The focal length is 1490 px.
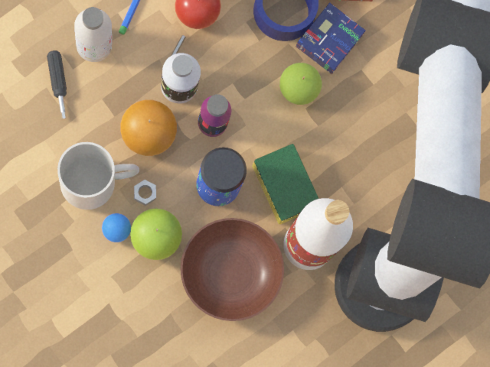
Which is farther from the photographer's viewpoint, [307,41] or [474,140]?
[307,41]

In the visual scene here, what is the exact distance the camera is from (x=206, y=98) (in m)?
2.26

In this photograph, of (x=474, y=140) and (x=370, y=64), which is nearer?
(x=474, y=140)

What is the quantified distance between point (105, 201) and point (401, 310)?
470mm

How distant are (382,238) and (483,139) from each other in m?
0.32

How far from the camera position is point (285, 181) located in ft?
7.23

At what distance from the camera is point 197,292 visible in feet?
7.17

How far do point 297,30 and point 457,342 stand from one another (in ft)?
1.73

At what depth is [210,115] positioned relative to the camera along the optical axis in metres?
2.15

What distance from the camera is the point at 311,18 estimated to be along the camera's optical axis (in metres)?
2.25

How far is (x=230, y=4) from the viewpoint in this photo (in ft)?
7.51

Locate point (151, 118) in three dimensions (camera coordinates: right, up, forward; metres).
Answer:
(-0.137, 0.095, 2.167)

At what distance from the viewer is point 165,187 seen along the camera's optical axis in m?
2.23

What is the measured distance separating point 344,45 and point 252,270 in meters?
0.37

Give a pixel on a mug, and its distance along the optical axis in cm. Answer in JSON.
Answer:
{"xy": [89, 175], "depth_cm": 221.7}

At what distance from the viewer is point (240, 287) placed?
2.21 m

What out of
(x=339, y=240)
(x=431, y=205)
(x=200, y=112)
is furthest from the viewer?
(x=200, y=112)

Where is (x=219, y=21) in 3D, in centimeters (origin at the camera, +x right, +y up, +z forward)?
(-3.9, 24.9, 228.3)
